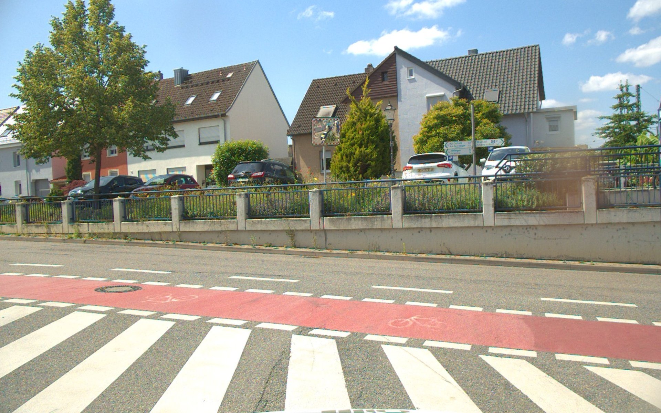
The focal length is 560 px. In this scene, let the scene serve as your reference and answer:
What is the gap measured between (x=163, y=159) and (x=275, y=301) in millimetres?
42008

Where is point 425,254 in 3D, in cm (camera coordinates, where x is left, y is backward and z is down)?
(-250, -1548, 135)

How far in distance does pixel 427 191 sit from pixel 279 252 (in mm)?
4815

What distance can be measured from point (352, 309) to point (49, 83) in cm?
1761

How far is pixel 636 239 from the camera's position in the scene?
14.3m

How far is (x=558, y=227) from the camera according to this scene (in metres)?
14.8

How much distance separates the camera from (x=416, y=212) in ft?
53.6

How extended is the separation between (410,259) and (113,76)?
14.7 meters

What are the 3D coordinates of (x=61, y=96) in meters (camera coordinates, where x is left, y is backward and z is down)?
(10.64, -21.52, -3.94)

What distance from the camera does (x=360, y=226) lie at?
54.2ft

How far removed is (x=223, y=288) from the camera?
31.6ft

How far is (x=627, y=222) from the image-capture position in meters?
14.4

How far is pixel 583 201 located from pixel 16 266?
14.0 meters

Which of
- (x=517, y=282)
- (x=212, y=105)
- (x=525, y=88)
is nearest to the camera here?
(x=517, y=282)

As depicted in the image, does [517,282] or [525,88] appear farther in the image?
[525,88]

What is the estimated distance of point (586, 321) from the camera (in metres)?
7.59

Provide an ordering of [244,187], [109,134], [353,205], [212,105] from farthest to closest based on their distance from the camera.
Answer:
[212,105]
[109,134]
[244,187]
[353,205]

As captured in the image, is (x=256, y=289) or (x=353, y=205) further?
(x=353, y=205)

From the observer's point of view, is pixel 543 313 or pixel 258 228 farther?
pixel 258 228

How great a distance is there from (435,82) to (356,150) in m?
7.75

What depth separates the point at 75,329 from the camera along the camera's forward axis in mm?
6507

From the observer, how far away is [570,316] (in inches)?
310

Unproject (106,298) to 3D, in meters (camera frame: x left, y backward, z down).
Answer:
(3.52, -8.53, 1.39)
